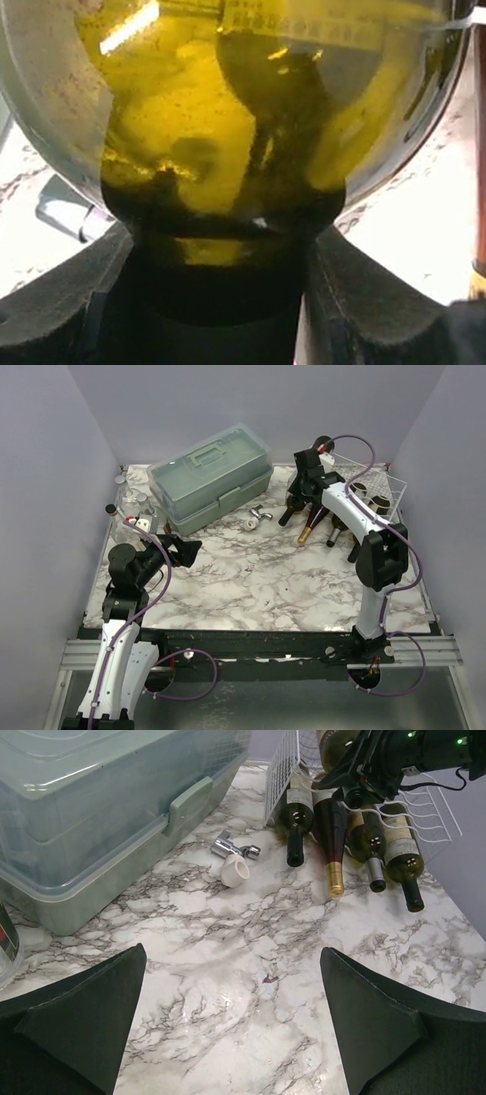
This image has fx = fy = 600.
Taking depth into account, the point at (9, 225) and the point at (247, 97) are 31 centimetres apart.
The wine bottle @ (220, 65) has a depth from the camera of 8 centimetres.
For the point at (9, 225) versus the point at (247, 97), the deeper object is the point at (9, 225).
